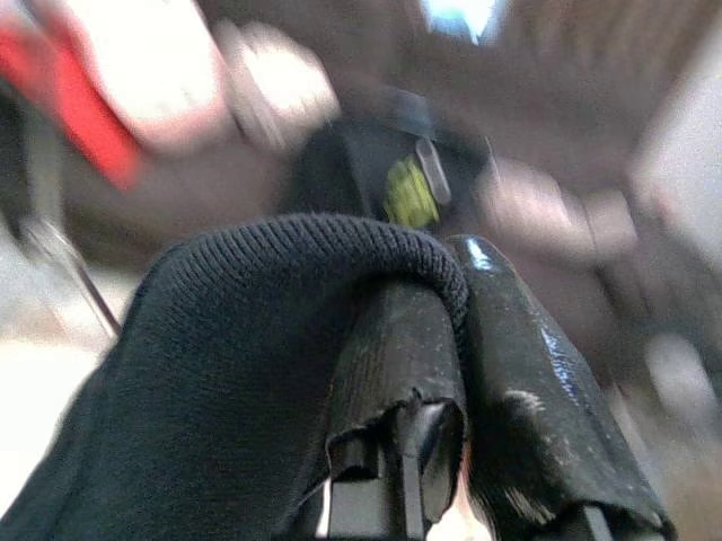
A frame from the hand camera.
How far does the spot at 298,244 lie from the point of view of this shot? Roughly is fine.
about 73 mm
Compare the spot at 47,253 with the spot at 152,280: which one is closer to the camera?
the spot at 152,280
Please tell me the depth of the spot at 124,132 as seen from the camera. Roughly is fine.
about 932 mm
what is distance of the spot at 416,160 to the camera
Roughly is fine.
about 577 mm
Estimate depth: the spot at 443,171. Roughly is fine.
about 585 mm
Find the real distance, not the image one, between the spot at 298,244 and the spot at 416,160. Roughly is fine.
about 527 mm
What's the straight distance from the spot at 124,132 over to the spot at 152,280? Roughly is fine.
about 995 mm
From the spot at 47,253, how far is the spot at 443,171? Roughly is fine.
about 696 mm
